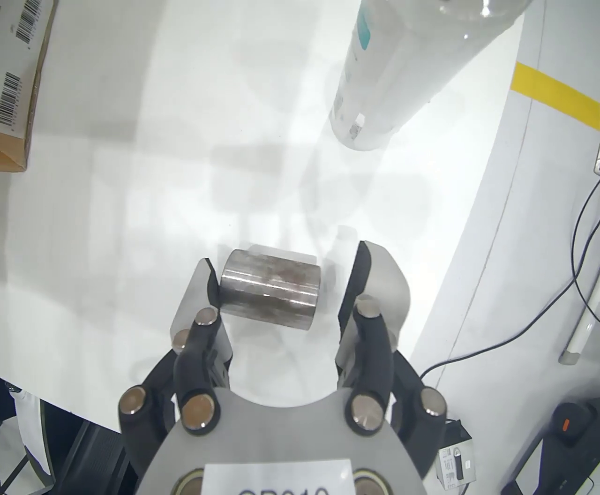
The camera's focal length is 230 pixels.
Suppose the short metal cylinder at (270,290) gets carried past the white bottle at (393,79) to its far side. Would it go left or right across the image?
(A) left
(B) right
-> B
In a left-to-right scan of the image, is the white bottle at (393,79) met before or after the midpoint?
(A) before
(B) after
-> B
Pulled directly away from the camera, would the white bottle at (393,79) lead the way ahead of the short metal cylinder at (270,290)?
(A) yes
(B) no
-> B
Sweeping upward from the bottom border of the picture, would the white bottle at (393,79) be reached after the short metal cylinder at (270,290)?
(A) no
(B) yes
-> B
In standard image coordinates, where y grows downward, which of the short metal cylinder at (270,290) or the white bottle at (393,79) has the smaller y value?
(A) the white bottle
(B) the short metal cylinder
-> A
